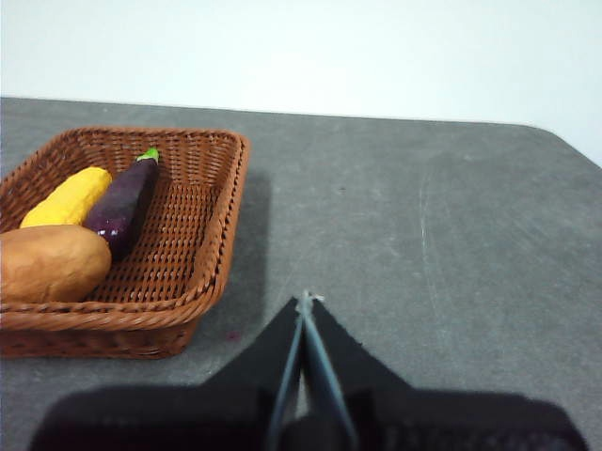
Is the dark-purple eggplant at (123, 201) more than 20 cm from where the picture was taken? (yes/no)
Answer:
yes
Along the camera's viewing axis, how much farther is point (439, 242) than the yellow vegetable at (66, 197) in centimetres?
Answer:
6.5 cm
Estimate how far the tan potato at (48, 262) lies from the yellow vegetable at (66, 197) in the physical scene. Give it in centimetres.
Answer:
10.6 cm
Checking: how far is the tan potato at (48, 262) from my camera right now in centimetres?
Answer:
25.9 cm
